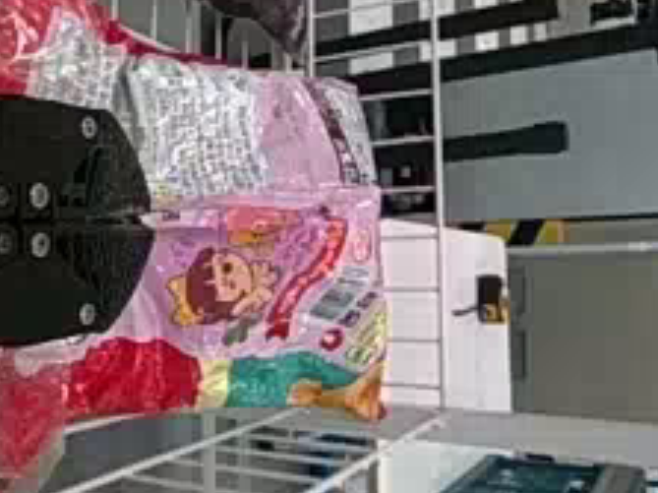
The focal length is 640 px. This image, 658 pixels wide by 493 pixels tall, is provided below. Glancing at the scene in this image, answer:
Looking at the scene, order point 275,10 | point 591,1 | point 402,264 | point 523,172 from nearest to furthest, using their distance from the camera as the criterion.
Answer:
point 275,10, point 402,264, point 523,172, point 591,1

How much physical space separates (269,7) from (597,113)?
1522mm

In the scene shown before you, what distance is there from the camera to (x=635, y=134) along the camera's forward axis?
1581 mm

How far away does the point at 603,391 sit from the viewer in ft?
5.883

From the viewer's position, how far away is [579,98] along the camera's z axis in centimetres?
164.9

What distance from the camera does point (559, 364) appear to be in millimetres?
1864

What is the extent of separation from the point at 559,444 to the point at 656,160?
1.491 metres

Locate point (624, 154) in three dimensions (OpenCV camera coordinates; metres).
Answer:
(0.759, -0.235, 1.594)

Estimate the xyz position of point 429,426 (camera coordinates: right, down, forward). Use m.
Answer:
(0.047, 0.083, 0.299)

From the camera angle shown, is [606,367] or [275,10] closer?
[275,10]

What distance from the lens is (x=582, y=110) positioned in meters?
1.646

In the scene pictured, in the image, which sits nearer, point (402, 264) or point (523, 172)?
point (402, 264)

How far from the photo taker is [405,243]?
0.866 meters

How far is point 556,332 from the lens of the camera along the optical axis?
6.137ft

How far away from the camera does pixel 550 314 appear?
1.882 meters

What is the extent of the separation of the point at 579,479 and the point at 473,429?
0.766 m

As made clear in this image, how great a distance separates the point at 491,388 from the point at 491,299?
0.526ft
